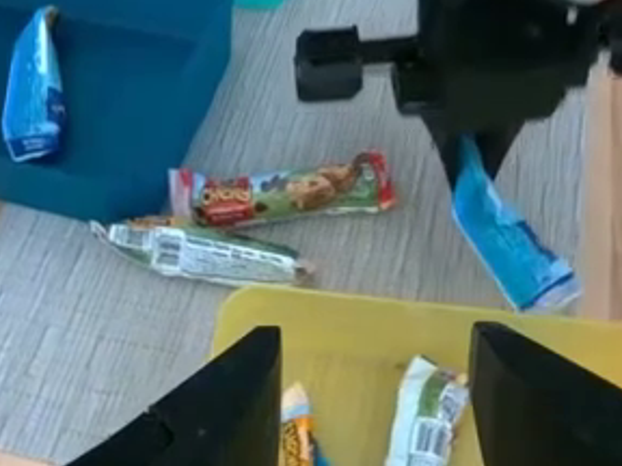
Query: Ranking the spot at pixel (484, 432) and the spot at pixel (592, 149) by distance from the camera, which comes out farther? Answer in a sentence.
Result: Of the spot at pixel (484, 432) and the spot at pixel (592, 149), the more distant from the viewpoint is the spot at pixel (592, 149).
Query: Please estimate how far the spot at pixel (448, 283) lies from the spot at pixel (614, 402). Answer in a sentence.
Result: The actual distance between the spot at pixel (448, 283) and the spot at pixel (614, 402) is close to 34.8 cm.
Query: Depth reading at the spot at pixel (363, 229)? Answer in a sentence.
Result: Seen from the camera, the spot at pixel (363, 229) lies at a depth of 43.9 cm.
